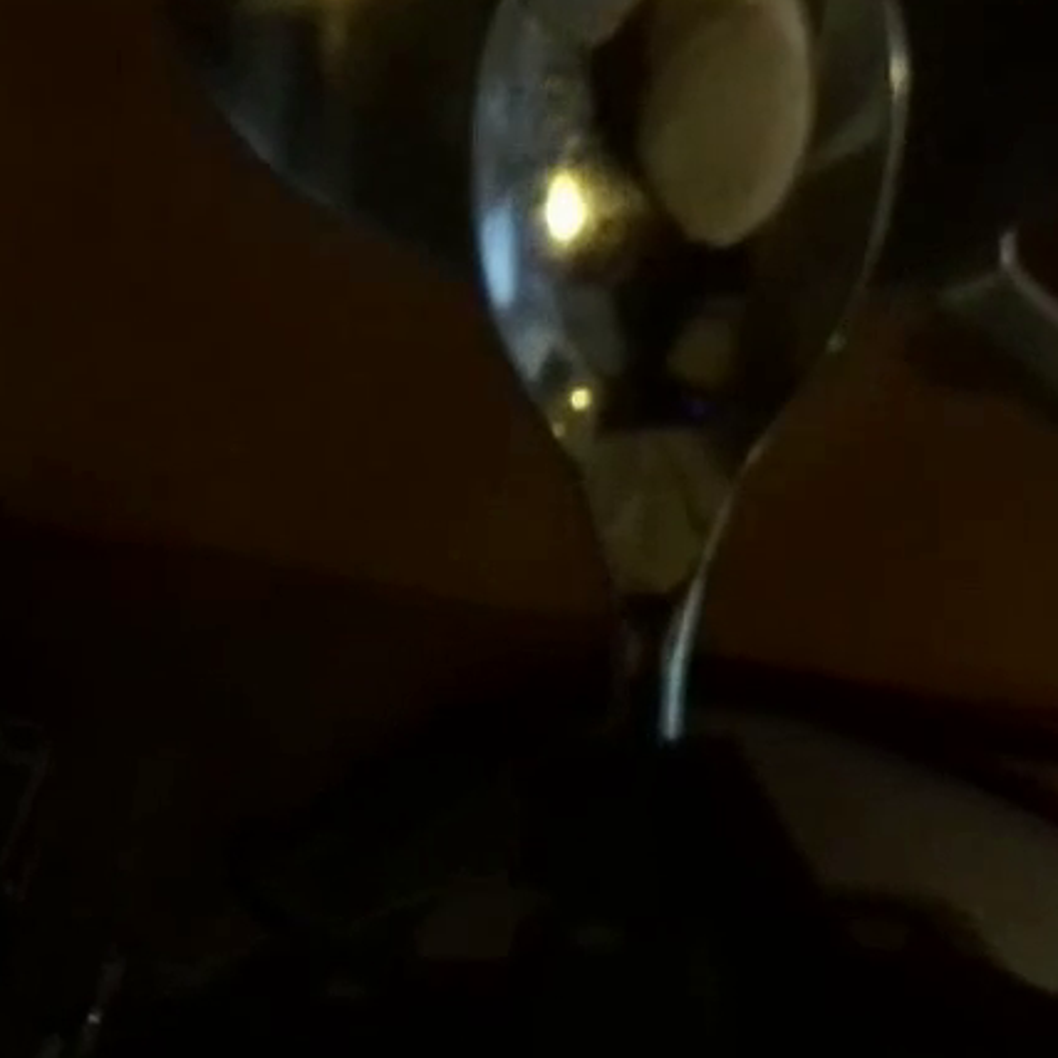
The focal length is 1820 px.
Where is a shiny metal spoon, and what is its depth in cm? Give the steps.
Pixel: (667, 338)
Opposite edges: (477, 246), (854, 304)
Size in pixels = √((854 − 477)² + (304 − 246)²) = 381 px
Actual size ≈ 3.1 cm
Distance from the camera = focal length × actual size ÷ size in pixels = 1820 × 3.1 ÷ 381 = 14.8 cm
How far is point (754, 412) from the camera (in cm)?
14.8
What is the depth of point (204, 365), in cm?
29.5
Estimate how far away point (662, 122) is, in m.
0.143
